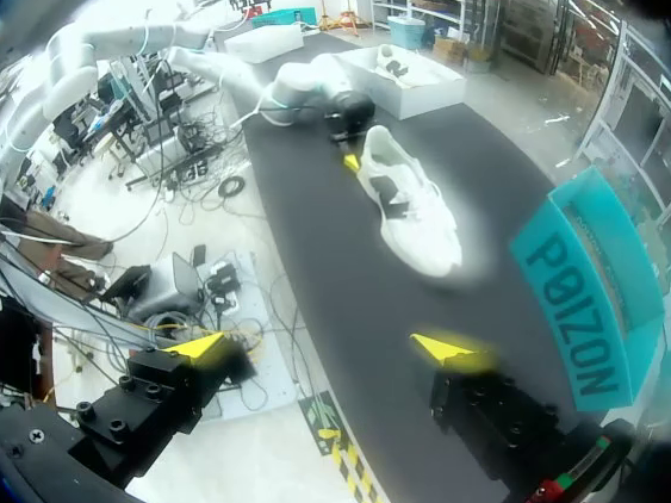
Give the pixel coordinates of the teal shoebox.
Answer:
(586,304)

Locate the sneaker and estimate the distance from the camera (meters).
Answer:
(412, 202), 0.377 meters

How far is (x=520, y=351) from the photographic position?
1.052ft

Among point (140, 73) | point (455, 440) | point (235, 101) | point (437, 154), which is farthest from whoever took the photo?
point (140, 73)

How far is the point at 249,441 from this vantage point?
0.857 m

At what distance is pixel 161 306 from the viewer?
92.8cm

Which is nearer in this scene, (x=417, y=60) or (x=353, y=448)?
(x=417, y=60)

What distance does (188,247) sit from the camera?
1382 millimetres

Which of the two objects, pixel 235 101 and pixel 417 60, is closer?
pixel 417 60

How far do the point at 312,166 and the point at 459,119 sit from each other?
18.45 inches

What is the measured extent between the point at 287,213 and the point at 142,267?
846 mm

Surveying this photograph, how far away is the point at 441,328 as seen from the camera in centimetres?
36.0

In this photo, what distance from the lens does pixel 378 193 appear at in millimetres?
438

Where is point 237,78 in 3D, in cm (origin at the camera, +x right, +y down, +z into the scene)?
(-25.0, -45.5, 50.8)

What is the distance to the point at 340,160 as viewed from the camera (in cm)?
54.6

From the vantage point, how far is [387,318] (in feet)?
1.238

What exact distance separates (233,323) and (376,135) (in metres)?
0.971

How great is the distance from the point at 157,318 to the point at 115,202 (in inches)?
72.30

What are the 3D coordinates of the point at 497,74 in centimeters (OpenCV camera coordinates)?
(241.6, -252.6, 239.7)
